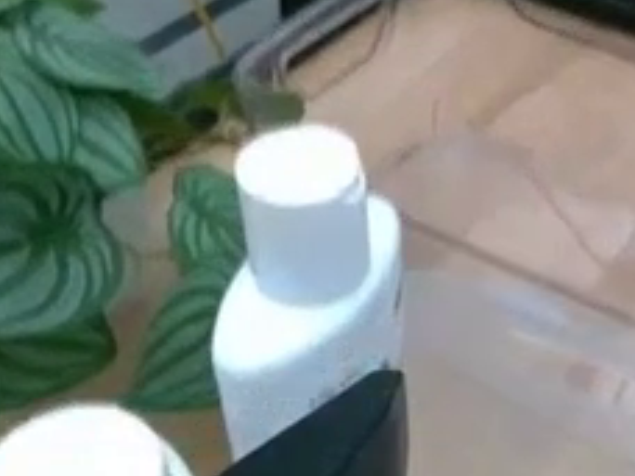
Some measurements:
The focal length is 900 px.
farther from camera: pixel (4,79) or pixel (619,271)? pixel (619,271)
Tell me the distance between the camera and pixel (129,76). Answer in cm. around 35.7 centimeters
Estimate how far from the lens pixel (224,37) is. Answer in cm. around 226.9 centimeters
